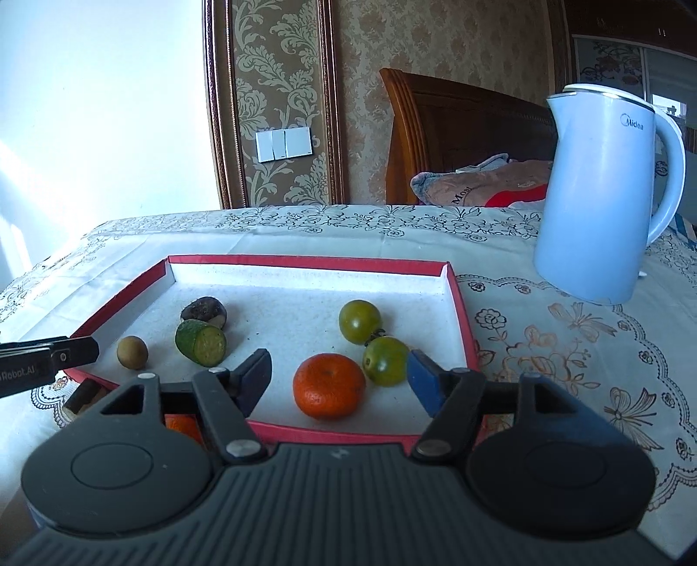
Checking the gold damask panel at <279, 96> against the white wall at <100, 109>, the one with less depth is the white wall.
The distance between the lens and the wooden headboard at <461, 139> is 1229 mm.
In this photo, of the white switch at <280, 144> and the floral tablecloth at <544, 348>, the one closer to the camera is the floral tablecloth.
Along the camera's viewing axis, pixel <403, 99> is 1032 mm out.
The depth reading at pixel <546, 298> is 286 mm.
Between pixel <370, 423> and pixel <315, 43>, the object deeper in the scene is pixel <315, 43>.
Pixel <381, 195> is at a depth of 1245 mm.
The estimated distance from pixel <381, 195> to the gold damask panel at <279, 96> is 573 mm.
